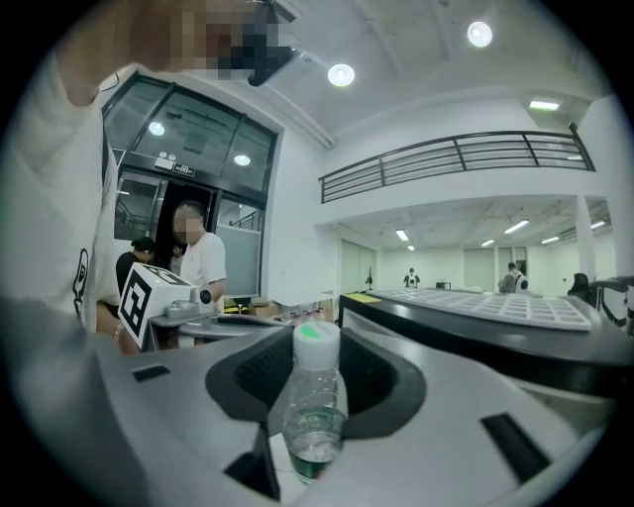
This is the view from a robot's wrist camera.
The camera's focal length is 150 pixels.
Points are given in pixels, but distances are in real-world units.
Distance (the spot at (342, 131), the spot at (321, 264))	3.72 meters
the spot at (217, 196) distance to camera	2.07 meters
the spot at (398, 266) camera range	6.26 meters
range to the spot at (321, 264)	3.72 meters
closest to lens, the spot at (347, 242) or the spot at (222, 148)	the spot at (222, 148)
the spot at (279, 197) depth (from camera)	2.78 meters
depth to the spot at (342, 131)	3.38 meters
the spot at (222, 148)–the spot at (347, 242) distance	4.26 meters
